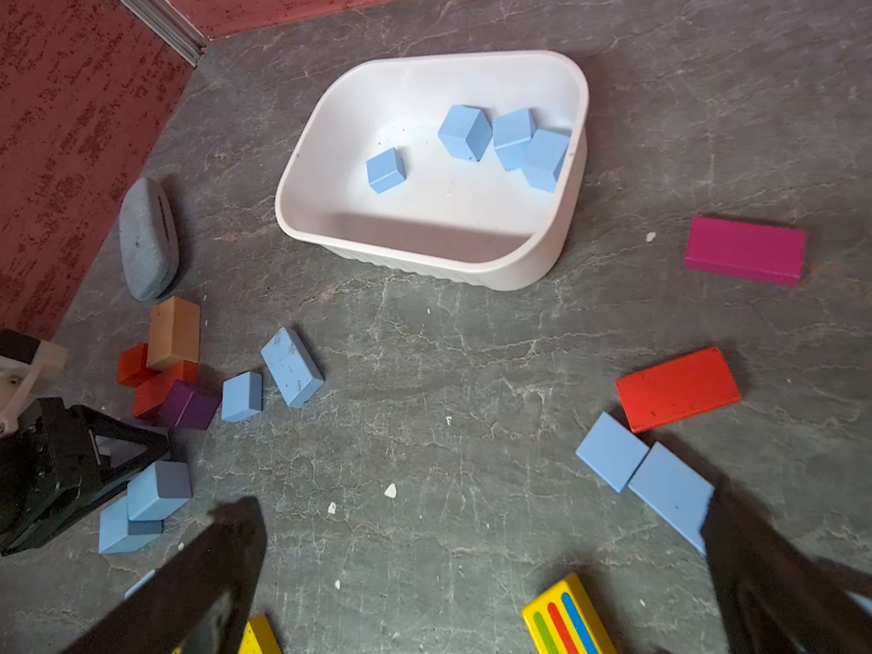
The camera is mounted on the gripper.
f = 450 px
Question: In the picture, would the blue cube @ 466,129 be moved right or left to get to the red block @ 689,386?
A) left
B) right
Answer: B)

Question: The magenta block @ 751,252 is the target. Which way does the blue cube @ 466,129 have to move in the image to reach it, right or left?
A) left
B) right
Answer: B)

Question: Would a 0.51 inches gap between the fingers be too small for the magenta block @ 751,252?
A) Yes
B) No
Answer: A)

Question: would the blue cube @ 466,129 travel farther from the camera or closer to it on its way to the red block @ 689,386?
A) farther
B) closer
Answer: B)

Question: Which is it in the photo: is the blue cube @ 466,129 up or down from the magenta block @ 751,252?
A) up
B) down
Answer: A)

Question: In image coordinates, must the magenta block @ 751,252 move up or down to reach the red block @ 689,386?
A) up
B) down
Answer: B)

